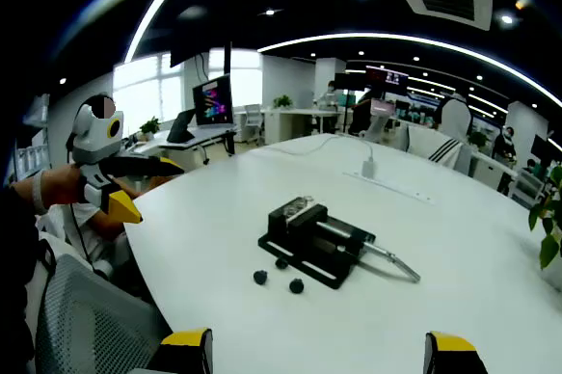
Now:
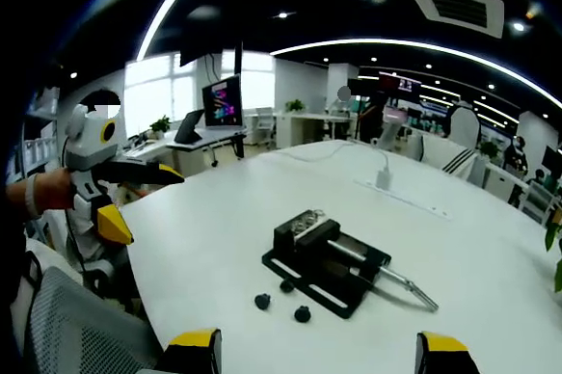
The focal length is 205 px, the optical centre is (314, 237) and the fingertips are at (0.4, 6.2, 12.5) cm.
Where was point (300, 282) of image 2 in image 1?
[293, 260]
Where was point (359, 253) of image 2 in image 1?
[344, 231]
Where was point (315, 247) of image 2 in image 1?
[305, 227]
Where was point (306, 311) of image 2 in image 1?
[300, 283]
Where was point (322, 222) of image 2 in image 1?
[311, 206]
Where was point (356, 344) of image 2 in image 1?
[345, 312]
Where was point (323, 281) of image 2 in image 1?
[314, 258]
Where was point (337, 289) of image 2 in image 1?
[327, 264]
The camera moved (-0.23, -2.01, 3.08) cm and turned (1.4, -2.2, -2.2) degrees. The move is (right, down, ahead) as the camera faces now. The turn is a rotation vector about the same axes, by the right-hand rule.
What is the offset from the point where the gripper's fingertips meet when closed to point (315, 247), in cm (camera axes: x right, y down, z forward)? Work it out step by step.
Match in image 1: (305, 227)
Lens distortion: small
With the camera's turn undone = (305, 227) rotated by (-1.4, 2.2, 2.2) degrees = (313, 232)
Parallax in y = 232 - 247 = -15 px
Pixels from centre = 232 - 237 = -5 px
Depth = (focal length × move down - pixels from centre × move ahead) / parallax = (205 × (-2.01) - (-5) × 3.08) / (-15) = (-412.05 - (-15.4)) / (-15) = -396.65 / (-15) = 26.4 cm
Right of the camera = (x - centre x) × depth / focal length = (315 - 314) × 26.4 / 205 = 0.1 cm
Down from the camera = (y - centre y) × depth / focal length = (247 - 237) × 26.4 / 205 = 1.3 cm
From the fingertips = (right, down, depth) - fingertips = (0.1, 1.3, 26.4) - (0.4, 6.2, 12.5) = (-0.3, -4.9, 13.9) cm
Would the fingertips close on that exact spot? no
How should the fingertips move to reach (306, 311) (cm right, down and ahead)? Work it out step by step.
Match in image 1: (300, 283)
Lens distortion: too large to triangulate
Depth by eye ≈ 21.7 cm
Right of the camera ≈ -0.9 cm
Down from the camera ≈ 8.3 cm
From the fingertips = (right, down, depth) - fingertips = (-0.9, 8.3, 21.7) - (0.4, 6.2, 12.5) = (-1.3, 2.1, 9.2) cm
Would the fingertips close on that exact spot? no
